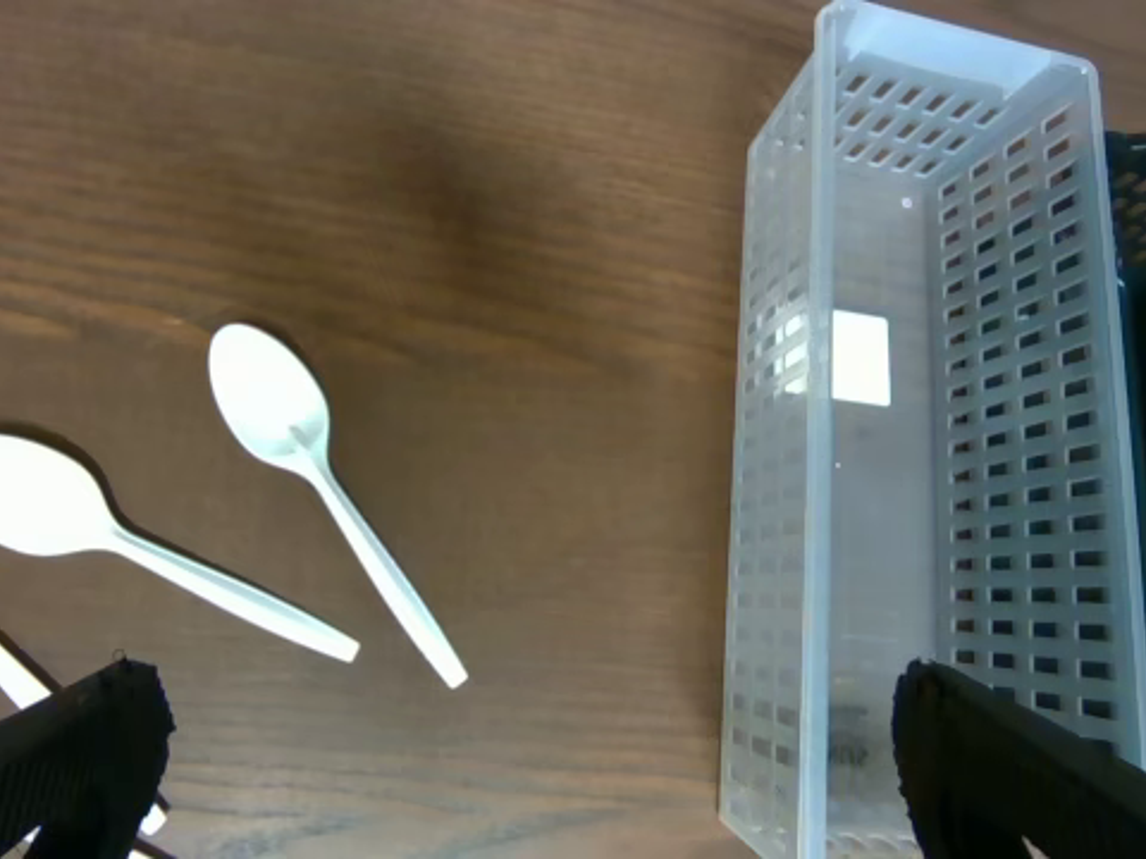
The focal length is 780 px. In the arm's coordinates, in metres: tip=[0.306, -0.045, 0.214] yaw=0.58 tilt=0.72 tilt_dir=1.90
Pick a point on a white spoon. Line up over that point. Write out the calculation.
White spoon: at (268, 394)
Spot straight below the gripper: (399, 644)
Gap right in the image ≈ -0.057 m
Gap up in the image ≈ 0.097 m
Image right, in the arm's axes = (cos(yaw), sin(yaw)) = (cos(0.58), sin(0.58)) = (0.836, 0.548)
Image up, in the arm's axes = (-sin(yaw), cos(yaw)) = (-0.548, 0.836)
Move = gap right × image right + gap up × image up = -0.057 × (0.836, 0.548) + 0.097 × (-0.548, 0.836) = (-0.101, 0.050) m
New position = tip + move = (0.306, -0.045) + (-0.101, 0.050) = (0.205, 0.005) m
Length of the move = √((-0.101)² + 0.050²) = 0.113 m
Lined up before the move (within 0.02 m)? 0.113 ≥ 0.02, so no
